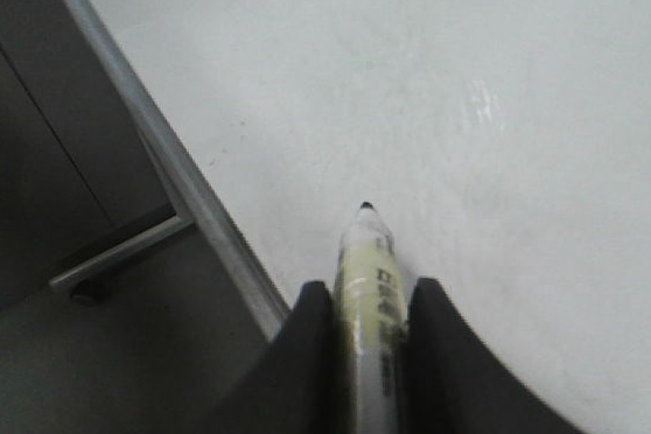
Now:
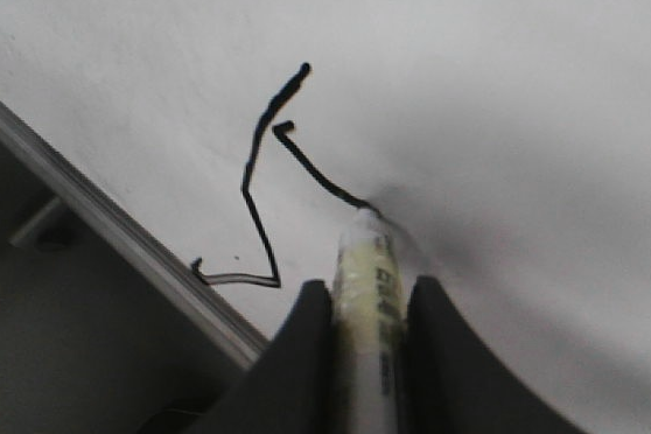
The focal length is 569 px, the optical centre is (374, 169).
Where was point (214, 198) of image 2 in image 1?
hidden
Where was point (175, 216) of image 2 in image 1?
hidden
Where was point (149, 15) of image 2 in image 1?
[396, 150]
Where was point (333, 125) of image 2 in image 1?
[557, 298]
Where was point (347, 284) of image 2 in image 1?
moved
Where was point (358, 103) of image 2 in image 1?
[593, 287]
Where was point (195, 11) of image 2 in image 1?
[445, 160]
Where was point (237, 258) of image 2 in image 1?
hidden
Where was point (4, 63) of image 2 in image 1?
[223, 143]
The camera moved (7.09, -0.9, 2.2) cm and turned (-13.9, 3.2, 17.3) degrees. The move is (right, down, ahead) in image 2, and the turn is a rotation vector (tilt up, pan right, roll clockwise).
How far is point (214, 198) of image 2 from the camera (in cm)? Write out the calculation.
Match in image 1: hidden, so can't triangulate
Depth by eye ≈ 23.3 cm
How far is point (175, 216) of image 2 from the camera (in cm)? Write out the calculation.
Match in image 1: hidden, so can't triangulate
Depth by eye ≈ 25.0 cm
